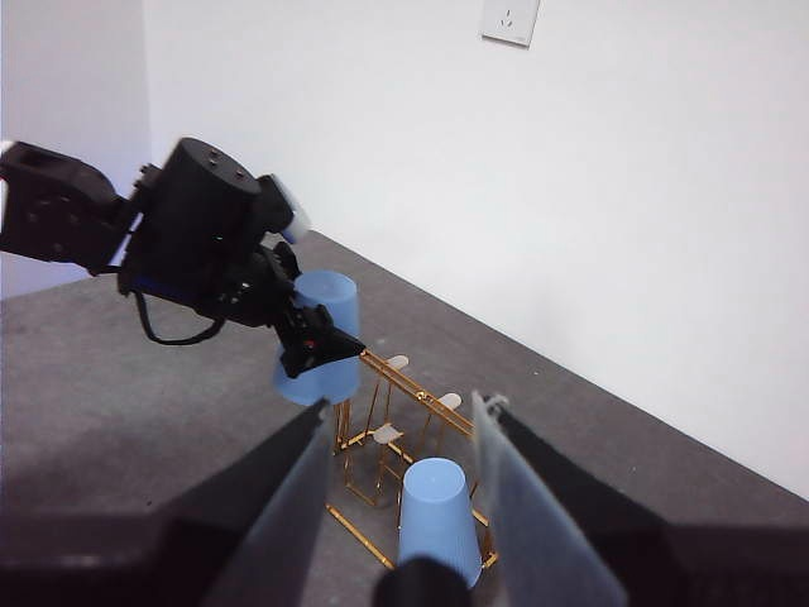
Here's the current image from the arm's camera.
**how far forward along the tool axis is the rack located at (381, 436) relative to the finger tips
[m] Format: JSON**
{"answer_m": 0.361}

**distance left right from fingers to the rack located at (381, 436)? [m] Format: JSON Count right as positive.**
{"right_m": -0.032}

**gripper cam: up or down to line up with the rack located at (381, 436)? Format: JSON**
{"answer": "down"}

